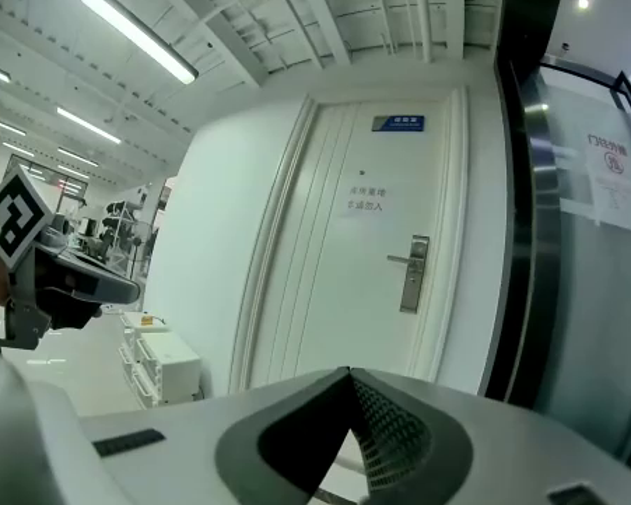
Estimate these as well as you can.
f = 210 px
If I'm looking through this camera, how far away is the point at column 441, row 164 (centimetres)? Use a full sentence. The depth of the point at column 441, row 164 is 89.2 cm.
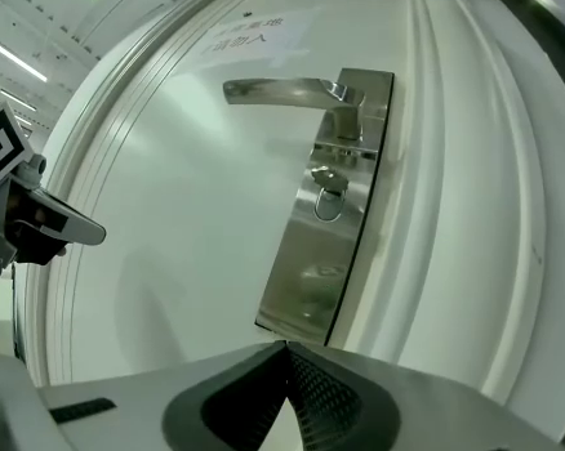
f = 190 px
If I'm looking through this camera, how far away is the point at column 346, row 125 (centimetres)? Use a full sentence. The depth of the point at column 346, row 125 is 16.3 cm.
